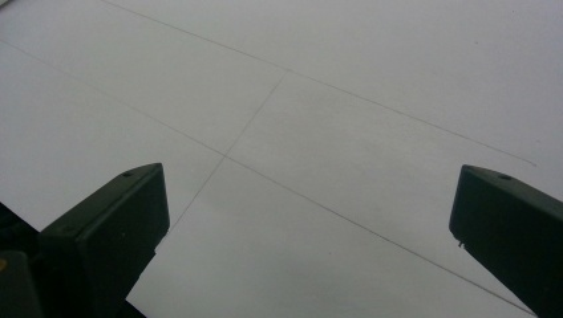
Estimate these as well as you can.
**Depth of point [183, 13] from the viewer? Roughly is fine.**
The distance between the lens and point [183, 13] is 29 centimeters.

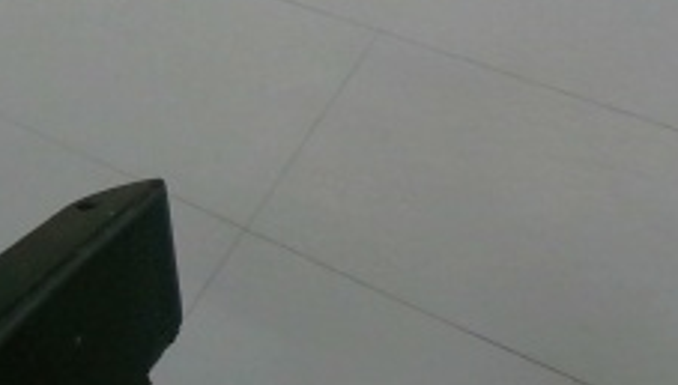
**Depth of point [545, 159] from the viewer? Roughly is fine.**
The distance between the lens and point [545, 159] is 21 centimeters.

